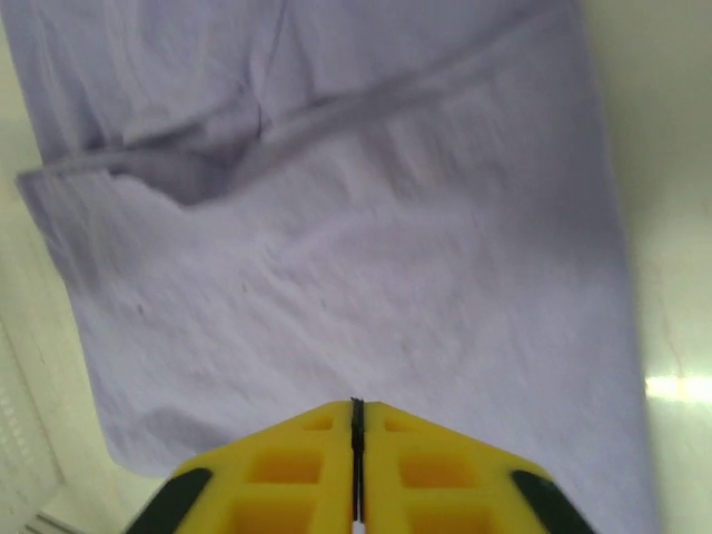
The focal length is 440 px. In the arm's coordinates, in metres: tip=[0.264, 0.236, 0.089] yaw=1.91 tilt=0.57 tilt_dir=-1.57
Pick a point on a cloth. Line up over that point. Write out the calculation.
Cloth: at (367, 278)
Where the gripper would land: (470, 310)
Gap right in the image ≈ -0.042 m
Gap up in the image ≈ 0.005 m
Image right, in the arm's axes = (cos(yaw), sin(yaw)) = (cos(1.91), sin(1.91)) = (-0.333, 0.943)
Image up, in the arm's axes = (-sin(yaw), cos(yaw)) = (-0.943, -0.333)
Move = gap right × image right + gap up × image up = -0.042 × (-0.333, 0.943) + 0.005 × (-0.943, -0.333) = (0.009, -0.041) m
Goal = tip + move = (0.264, 0.236) + (0.009, -0.041) = (0.273, 0.195) m
Distance to move = √(0.009² + (-0.041)²) = 0.042 m
Already lined up (within 0.02 m)? 0.042 ≥ 0.02, so no
